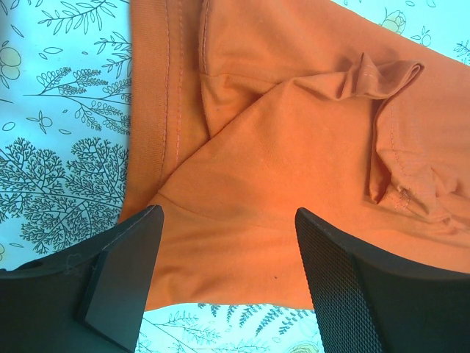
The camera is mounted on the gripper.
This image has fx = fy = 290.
how far forward along the tool axis is the orange cloth near [277, 107] relative to the finger tips
Options: 58 mm | 27 mm
58 mm
Where is the orange cloth near [277, 107] left-right relative to the gripper fingers, and how far?
Options: 29 mm left | 29 mm right
29 mm right
